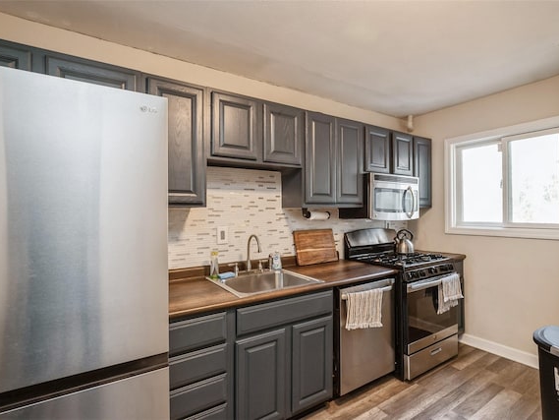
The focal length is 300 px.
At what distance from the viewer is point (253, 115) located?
2005 mm

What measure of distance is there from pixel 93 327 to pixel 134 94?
872mm

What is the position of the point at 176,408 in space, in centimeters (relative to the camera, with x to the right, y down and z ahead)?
(-50, 96, 142)

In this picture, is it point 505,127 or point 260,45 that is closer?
point 260,45

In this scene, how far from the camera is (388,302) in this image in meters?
2.32

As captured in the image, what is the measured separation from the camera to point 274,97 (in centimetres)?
252

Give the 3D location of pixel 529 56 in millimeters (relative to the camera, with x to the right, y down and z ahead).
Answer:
(1720, -1059, 2118)

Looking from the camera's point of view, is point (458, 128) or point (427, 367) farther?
point (458, 128)

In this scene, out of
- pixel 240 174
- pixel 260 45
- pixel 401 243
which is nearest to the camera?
pixel 260 45

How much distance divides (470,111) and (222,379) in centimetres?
317

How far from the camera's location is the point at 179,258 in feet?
6.74

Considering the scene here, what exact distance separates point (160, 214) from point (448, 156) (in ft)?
9.90

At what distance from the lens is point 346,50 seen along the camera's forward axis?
1.99m

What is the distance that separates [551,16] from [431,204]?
1.91 m

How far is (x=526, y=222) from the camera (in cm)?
266

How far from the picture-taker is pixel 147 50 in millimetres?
1944

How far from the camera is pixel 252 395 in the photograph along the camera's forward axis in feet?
5.46

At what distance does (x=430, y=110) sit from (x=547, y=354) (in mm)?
2517

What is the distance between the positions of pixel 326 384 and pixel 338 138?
1821mm

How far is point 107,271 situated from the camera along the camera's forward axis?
1063 mm

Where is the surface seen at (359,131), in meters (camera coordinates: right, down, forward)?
(0.69, -0.68, 2.62)

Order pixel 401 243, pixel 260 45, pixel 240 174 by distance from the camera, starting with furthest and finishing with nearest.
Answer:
pixel 401 243
pixel 240 174
pixel 260 45

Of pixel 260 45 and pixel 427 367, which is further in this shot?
pixel 427 367
